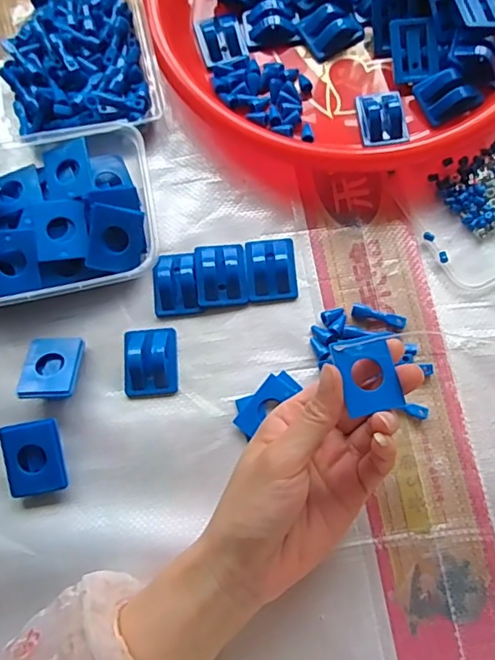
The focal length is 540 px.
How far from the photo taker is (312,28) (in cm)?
42.1

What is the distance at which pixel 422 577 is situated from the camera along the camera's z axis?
0.31 metres

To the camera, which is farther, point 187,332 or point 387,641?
point 187,332

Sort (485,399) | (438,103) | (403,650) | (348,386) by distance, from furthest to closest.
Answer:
1. (438,103)
2. (485,399)
3. (403,650)
4. (348,386)

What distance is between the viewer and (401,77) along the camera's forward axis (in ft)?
1.33

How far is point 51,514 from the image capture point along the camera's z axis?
0.34 metres

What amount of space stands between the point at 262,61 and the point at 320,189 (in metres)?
0.12

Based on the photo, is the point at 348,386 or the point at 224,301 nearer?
the point at 348,386

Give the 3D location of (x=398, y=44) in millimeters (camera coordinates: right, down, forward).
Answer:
(113, -211, 403)

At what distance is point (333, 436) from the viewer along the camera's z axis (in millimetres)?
311

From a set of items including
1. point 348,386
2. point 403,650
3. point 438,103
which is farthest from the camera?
point 438,103

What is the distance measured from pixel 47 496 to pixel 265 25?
14.78 inches

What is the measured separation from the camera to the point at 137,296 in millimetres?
389

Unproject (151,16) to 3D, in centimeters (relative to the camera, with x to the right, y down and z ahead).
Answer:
(-6.8, -22.7, 41.7)

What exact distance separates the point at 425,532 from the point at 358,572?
0.05m

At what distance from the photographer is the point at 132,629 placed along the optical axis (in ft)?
0.92

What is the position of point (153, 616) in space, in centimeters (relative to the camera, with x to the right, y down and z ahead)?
(-4.8, 14.9, 28.1)

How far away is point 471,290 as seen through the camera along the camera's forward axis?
365 mm

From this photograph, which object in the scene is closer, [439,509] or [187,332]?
[439,509]

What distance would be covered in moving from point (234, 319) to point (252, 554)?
0.522ft

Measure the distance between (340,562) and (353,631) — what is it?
40 mm

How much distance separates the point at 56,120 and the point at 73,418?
21.4cm

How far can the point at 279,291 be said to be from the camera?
1.220ft
